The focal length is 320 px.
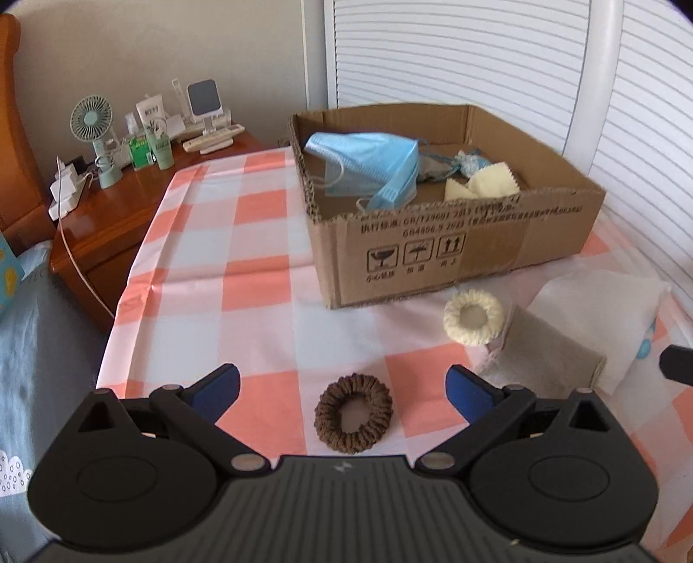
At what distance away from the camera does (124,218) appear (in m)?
0.45

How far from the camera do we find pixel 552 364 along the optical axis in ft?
0.56

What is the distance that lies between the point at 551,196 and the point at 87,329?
28.50 inches

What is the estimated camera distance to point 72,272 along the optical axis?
1.366 ft

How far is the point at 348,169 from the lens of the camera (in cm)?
27.2

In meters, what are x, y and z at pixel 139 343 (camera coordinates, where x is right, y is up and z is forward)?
(-0.155, -0.040, 0.210)

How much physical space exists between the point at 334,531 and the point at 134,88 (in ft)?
3.14

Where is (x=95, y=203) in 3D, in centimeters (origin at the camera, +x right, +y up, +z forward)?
(-50.2, 17.9, 49.8)

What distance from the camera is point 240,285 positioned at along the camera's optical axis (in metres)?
0.25

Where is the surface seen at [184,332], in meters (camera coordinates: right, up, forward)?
(-0.118, -0.031, 0.220)

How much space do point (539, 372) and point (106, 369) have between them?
31.1 centimetres

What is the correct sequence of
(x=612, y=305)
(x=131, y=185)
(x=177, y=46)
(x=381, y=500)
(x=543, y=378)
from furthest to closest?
(x=177, y=46) → (x=131, y=185) → (x=612, y=305) → (x=543, y=378) → (x=381, y=500)

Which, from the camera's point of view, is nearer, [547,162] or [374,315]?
[374,315]

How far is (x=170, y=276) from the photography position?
0.26 m

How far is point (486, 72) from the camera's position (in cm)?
45.3

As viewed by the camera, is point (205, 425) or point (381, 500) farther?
point (205, 425)

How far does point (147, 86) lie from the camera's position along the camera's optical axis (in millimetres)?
607

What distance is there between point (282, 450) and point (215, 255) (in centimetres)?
18.5

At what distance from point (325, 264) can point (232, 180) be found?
253 mm

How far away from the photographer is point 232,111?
0.81 meters

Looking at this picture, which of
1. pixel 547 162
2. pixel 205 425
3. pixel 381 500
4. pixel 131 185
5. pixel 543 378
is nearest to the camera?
pixel 381 500

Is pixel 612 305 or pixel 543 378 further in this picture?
pixel 612 305

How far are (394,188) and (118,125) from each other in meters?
0.84
